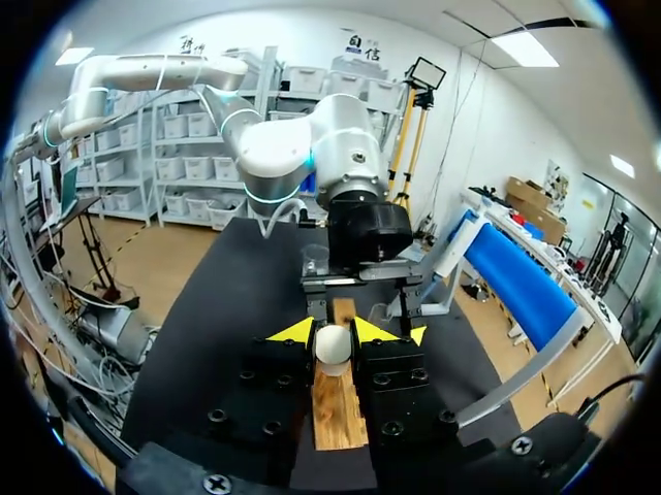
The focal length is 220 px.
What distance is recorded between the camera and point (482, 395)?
26.6 cm

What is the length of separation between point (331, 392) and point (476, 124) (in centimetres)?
307.7

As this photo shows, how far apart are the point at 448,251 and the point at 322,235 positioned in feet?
1.531

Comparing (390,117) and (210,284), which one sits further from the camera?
(390,117)

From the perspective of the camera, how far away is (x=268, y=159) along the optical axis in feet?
0.854

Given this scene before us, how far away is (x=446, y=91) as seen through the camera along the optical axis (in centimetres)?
185.5

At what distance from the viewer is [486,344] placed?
1.247m

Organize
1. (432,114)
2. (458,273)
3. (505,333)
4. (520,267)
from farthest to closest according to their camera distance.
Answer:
(432,114)
(505,333)
(458,273)
(520,267)

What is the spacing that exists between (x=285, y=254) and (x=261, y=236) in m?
0.119

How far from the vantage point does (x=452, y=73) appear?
68.02 inches

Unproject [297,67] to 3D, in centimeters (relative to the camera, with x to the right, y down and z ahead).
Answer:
(-29.2, -136.5, 129.6)

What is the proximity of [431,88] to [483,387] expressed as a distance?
6.228ft

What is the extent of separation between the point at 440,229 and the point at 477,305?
1376mm

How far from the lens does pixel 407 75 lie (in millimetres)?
1229

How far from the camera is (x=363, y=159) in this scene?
240mm

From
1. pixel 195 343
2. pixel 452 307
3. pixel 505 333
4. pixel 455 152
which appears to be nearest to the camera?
pixel 195 343

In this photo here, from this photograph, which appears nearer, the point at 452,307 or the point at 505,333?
the point at 452,307

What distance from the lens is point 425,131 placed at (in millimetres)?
2114

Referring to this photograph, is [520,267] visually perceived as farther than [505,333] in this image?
No

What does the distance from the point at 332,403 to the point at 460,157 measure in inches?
113.64

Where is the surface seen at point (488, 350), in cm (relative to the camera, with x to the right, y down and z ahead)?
(116.4, 83.3, 119.9)

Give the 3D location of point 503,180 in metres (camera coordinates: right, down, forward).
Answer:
(2.500, -0.891, 2.434)

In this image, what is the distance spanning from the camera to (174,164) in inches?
61.69
